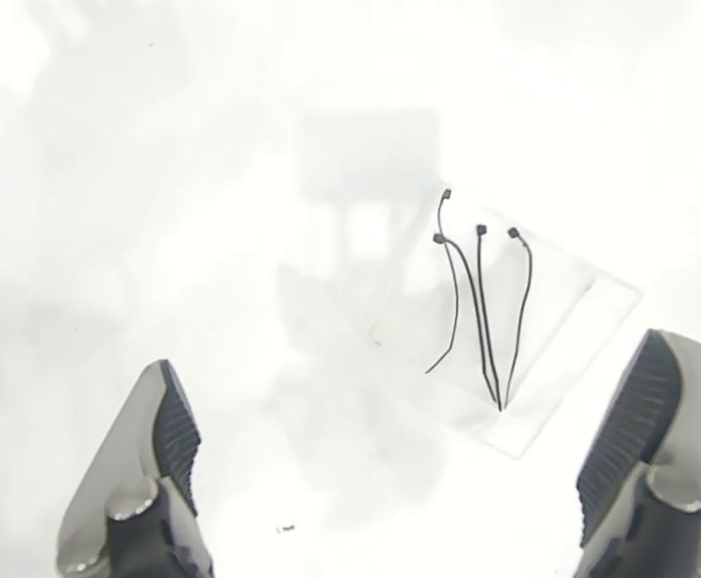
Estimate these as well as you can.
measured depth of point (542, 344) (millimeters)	220
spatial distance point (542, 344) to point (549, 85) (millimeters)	119
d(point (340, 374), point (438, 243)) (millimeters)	86
